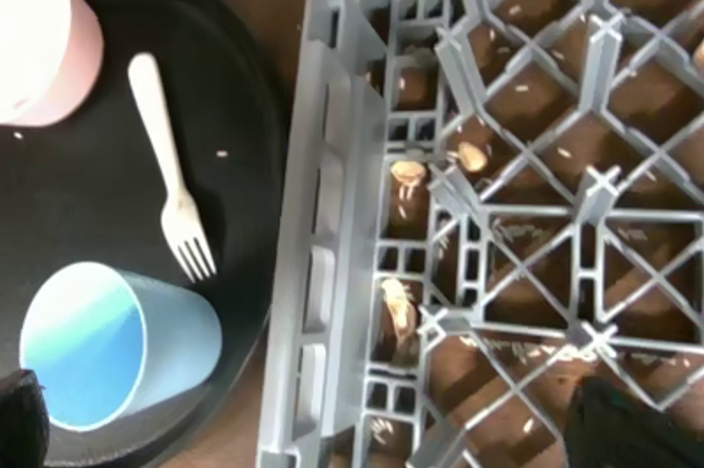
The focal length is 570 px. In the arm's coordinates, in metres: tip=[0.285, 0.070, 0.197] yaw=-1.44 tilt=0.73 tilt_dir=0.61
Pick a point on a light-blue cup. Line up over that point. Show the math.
Light-blue cup: at (120, 333)
Spot straight below the gripper: (458, 348)
Gap right in the image ≈ -0.176 m
Gap up in the image ≈ 0.004 m
Image right, in the arm's axes = (cos(yaw), sin(yaw)) = (cos(-1.44), sin(-1.44)) = (0.130, -0.991)
Image up, in the arm's axes = (-sin(yaw), cos(yaw)) = (0.991, 0.130)
Move = gap right × image right + gap up × image up = -0.176 × (0.130, -0.991) + 0.004 × (0.991, 0.130) = (-0.019, 0.175) m
New position = tip + move = (0.285, 0.070) + (-0.019, 0.175) = (0.266, 0.245) m
Distance to move = √((-0.019)² + 0.175²) = 0.176 m
Lined up before the move (within 0.02 m)? 0.176 ≥ 0.02, so no
